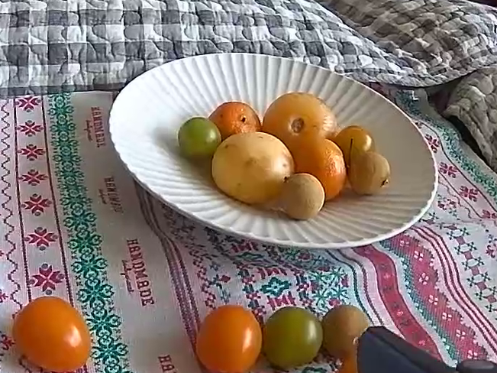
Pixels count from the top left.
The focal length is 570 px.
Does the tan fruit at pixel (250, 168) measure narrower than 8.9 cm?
Yep.
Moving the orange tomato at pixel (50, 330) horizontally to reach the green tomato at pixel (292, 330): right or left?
right
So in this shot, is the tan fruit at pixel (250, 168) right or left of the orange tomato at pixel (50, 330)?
right
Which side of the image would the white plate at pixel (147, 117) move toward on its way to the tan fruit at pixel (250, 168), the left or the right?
right
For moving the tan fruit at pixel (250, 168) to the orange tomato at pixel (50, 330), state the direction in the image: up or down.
down
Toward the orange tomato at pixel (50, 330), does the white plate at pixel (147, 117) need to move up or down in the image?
down
